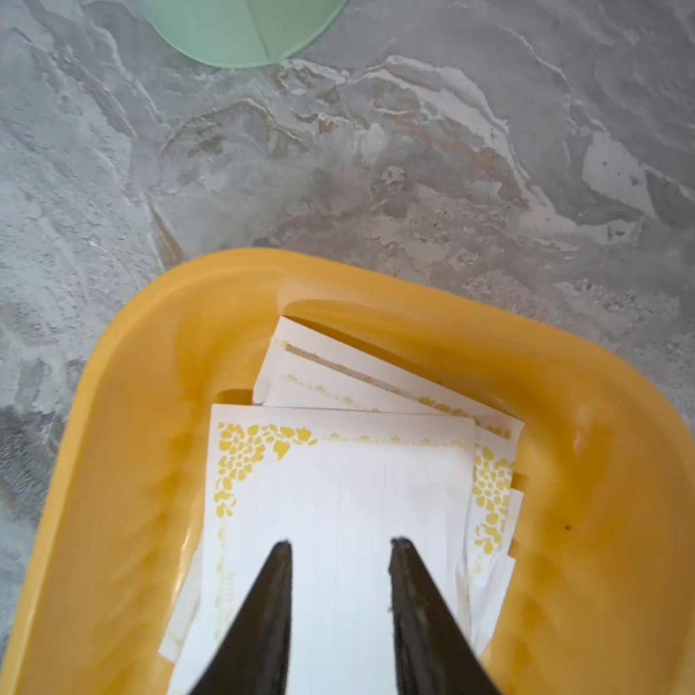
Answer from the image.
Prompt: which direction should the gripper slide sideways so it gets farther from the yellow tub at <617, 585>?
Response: left

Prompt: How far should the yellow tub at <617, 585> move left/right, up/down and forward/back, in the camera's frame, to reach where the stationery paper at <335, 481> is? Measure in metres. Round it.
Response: 0.09 left; 0.02 up; 0.03 forward

